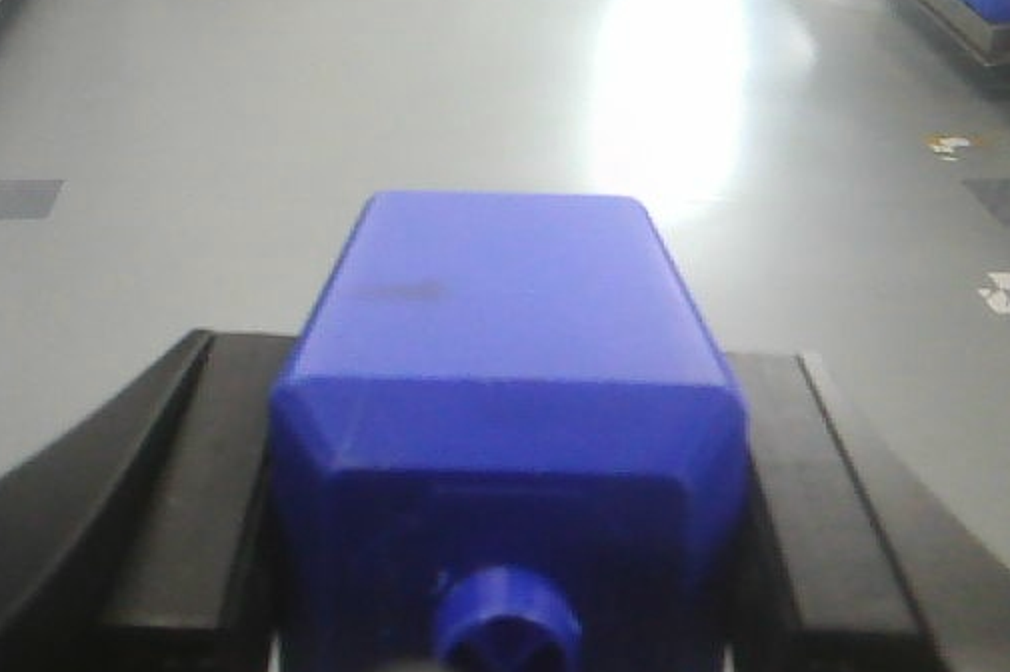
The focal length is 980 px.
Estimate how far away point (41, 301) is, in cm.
166.0
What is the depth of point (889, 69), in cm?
254.9
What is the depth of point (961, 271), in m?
1.855
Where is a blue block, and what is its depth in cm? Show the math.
Position in the image: (509, 417)
Opposite edges: (273, 457), (747, 457)
Size in pixels = 747 - 273 = 474 px
Actual size: about 4.2 cm
Depth = focal length * actual size / size in pixels = 980 * 4.2 / 474 = 8.7 cm
